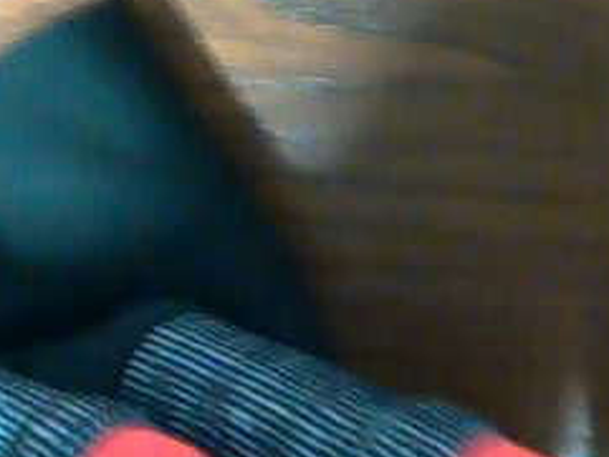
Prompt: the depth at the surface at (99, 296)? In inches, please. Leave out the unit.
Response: 4.6

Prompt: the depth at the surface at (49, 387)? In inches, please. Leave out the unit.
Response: 3.8

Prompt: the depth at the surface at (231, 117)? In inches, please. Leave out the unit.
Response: 4.5

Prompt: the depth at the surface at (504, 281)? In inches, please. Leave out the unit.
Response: 4.1

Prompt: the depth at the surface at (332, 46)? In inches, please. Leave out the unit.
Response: 4.2

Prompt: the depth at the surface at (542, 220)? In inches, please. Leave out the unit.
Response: 4.0

